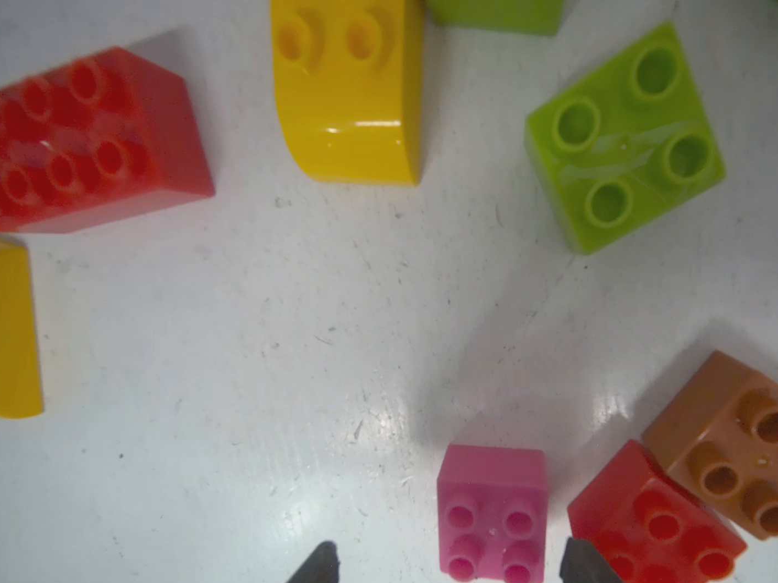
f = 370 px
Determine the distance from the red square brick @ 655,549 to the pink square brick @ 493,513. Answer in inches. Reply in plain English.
distance from the red square brick @ 655,549 to the pink square brick @ 493,513 is roughly 1.7 inches
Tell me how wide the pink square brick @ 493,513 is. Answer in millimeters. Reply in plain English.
Measured across, the pink square brick @ 493,513 comes to 30 millimeters.
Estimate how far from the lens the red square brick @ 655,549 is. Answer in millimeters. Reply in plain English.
From the lens, the red square brick @ 655,549 is about 100 millimeters away.
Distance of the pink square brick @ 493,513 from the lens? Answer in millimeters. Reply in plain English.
Seen from the camera, the pink square brick @ 493,513 lies at a depth of 104 millimeters.
